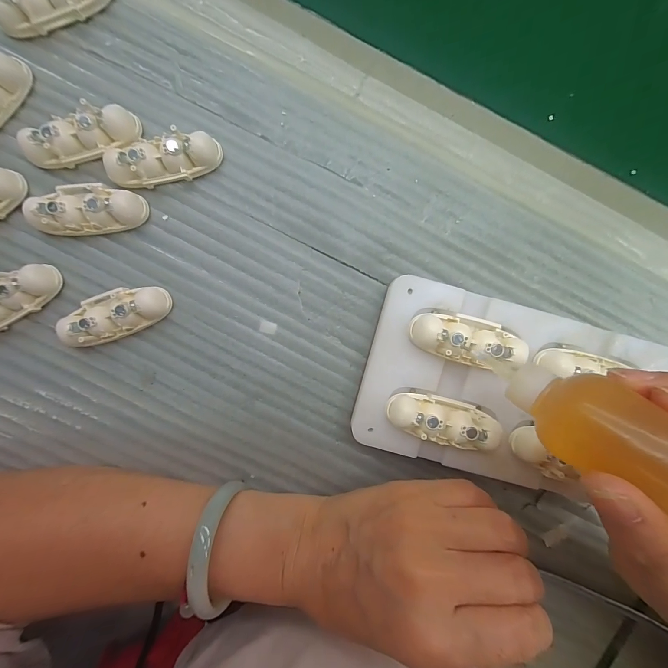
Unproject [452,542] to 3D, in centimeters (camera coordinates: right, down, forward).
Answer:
(5.0, 8.9, 14.1)

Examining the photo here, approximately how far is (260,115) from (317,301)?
11.3 cm

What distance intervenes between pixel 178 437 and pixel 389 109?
0.766 ft

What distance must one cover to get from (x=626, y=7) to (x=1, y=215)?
0.416 metres

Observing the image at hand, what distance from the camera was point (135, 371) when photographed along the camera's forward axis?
7.95 inches

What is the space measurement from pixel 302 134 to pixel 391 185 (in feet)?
0.196

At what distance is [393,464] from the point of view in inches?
8.00

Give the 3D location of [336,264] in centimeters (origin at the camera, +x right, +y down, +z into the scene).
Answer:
(0.2, -4.2, 19.9)

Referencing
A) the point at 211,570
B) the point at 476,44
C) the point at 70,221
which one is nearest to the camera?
the point at 211,570

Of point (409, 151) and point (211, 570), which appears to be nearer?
point (211, 570)

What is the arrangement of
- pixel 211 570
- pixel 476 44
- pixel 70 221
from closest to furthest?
pixel 211 570 → pixel 70 221 → pixel 476 44

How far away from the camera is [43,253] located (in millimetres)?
195

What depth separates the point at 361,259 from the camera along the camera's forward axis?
197mm

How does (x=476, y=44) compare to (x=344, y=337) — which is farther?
(x=476, y=44)

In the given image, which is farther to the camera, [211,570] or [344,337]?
[344,337]

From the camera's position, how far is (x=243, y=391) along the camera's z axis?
20.1cm

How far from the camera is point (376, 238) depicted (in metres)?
0.195

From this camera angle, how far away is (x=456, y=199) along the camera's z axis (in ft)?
0.647

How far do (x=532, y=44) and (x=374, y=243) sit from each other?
8.38 inches

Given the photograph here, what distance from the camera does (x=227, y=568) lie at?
0.517 ft

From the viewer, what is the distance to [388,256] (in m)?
0.197

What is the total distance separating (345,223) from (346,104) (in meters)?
0.068

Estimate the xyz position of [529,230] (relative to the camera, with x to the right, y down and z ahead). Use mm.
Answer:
(119, -63, 201)
